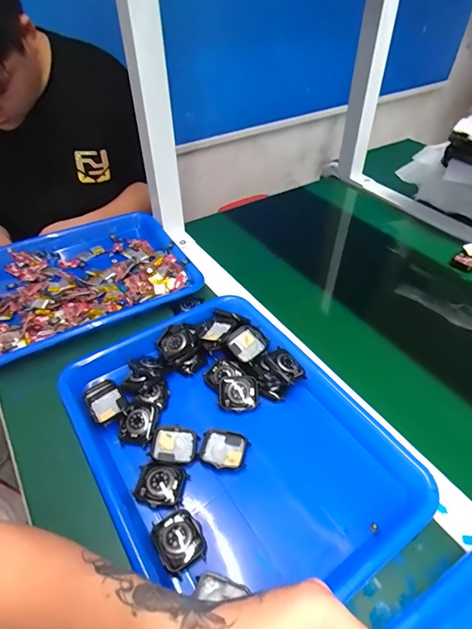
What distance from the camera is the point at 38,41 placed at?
592 millimetres

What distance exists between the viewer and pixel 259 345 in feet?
1.440

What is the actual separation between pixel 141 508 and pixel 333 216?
73.0 cm

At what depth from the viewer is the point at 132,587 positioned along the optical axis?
23.9 centimetres

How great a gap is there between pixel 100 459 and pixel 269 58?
3.991 ft

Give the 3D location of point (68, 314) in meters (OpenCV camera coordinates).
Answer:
(-0.218, 0.000, 0.500)

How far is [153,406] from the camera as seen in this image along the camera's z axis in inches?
15.92

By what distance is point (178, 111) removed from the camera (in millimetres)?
1071

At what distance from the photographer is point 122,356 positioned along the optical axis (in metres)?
0.454

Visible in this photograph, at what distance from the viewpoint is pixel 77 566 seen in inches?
10.12

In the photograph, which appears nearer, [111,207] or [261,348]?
[261,348]

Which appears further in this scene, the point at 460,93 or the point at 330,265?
the point at 460,93

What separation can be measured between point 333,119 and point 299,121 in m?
0.188

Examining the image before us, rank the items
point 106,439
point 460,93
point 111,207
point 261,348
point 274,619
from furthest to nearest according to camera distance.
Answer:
point 460,93 → point 111,207 → point 261,348 → point 106,439 → point 274,619

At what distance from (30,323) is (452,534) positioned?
1.672 ft

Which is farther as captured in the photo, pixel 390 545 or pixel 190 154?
pixel 190 154

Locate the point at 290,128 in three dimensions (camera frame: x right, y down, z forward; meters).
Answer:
(0.175, -0.597, 1.235)

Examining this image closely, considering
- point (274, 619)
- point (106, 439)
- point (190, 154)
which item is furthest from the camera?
point (190, 154)

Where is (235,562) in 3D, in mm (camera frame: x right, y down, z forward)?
(0, 205, 317)

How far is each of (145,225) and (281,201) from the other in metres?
0.294

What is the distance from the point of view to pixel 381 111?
1599 mm

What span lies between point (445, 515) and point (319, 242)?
676 millimetres

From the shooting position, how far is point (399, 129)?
1684 mm
